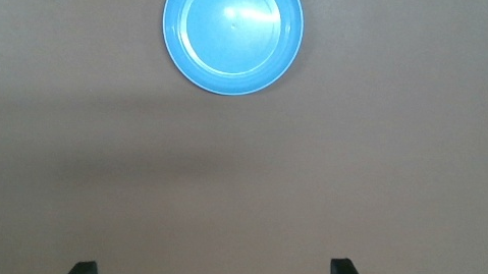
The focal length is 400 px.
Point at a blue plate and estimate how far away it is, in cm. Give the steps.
Location: (233, 10)
Edges: (163, 22), (303, 22)
Size in pixels = 303 - 163 = 140 px
Real size ≈ 19.7 cm
Distance from the camera = focal length * real size / size in pixels = 400 * 19.7 / 140 = 56.3 cm
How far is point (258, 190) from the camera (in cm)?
62.5
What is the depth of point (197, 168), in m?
0.620
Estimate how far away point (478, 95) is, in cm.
59.1
